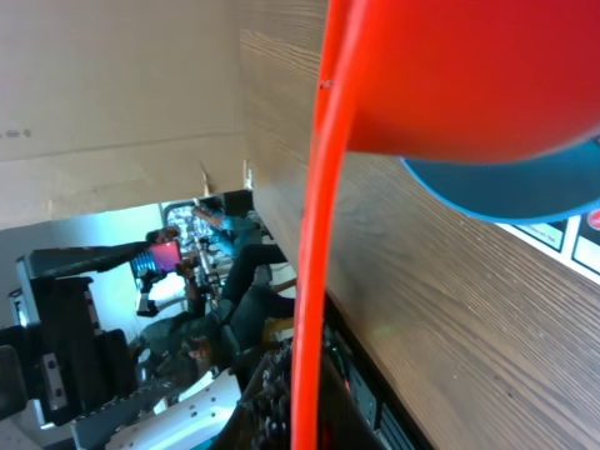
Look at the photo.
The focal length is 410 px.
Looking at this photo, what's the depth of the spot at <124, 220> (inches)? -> 135.2 in.
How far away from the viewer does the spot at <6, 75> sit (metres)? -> The camera is 0.734 m from the spot at <6, 75>.
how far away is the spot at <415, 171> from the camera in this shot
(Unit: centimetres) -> 19.2 cm, roughly.
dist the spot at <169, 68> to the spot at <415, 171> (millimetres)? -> roughly 775 mm
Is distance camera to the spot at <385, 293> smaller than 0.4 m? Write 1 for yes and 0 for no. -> 0
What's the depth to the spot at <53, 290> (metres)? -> Maybe 0.290 m.
